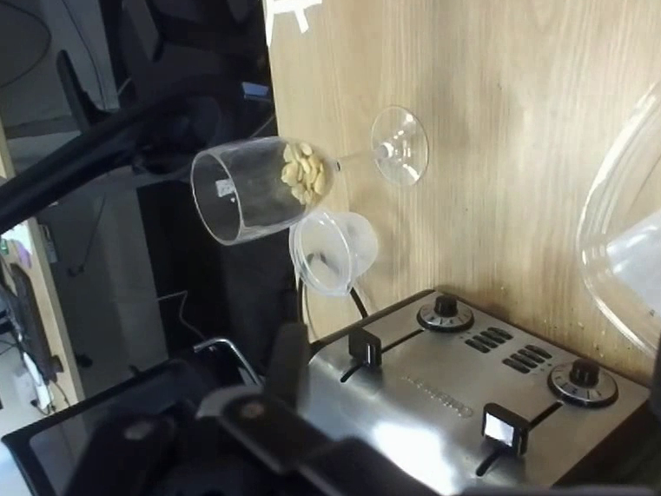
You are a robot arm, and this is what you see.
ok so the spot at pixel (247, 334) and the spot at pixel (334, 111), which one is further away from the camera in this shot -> the spot at pixel (247, 334)
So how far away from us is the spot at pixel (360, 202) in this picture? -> 0.718 m
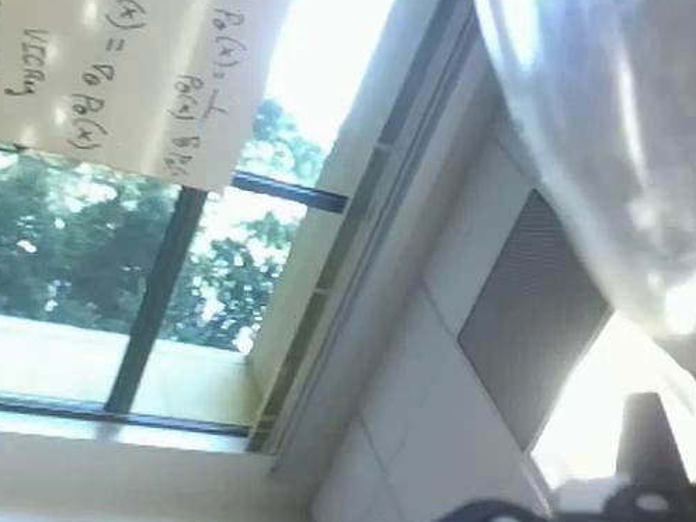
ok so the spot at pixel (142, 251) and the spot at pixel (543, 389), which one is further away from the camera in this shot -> the spot at pixel (142, 251)
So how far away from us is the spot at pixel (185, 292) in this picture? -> 4.094 m
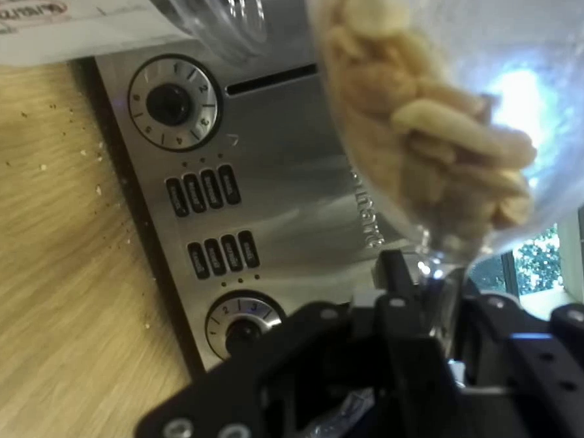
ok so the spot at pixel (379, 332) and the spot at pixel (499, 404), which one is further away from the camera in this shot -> the spot at pixel (379, 332)
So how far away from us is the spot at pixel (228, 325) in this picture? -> 0.298 m
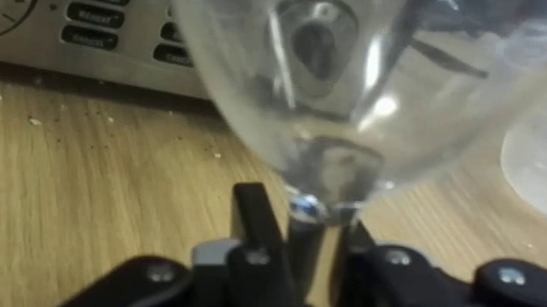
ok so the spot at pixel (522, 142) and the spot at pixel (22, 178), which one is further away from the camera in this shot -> the spot at pixel (522, 142)
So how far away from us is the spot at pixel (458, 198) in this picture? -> 0.354 m
